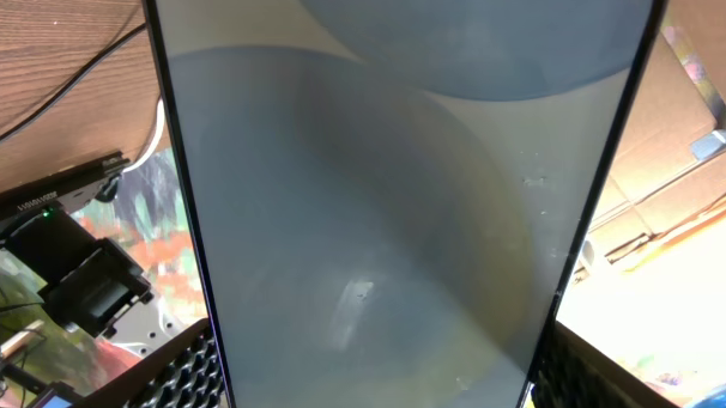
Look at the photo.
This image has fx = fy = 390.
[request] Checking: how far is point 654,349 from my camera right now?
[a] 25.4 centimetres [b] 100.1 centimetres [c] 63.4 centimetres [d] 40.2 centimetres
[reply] [b]
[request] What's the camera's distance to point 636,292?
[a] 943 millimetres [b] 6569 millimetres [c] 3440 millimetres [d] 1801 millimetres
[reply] [a]
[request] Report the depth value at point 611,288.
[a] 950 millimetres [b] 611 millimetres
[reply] [a]
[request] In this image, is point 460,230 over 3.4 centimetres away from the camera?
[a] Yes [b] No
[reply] [a]
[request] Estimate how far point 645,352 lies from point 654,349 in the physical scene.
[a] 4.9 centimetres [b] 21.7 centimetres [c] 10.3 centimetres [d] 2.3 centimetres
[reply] [d]
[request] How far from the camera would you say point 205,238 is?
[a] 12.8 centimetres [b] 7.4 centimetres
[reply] [b]
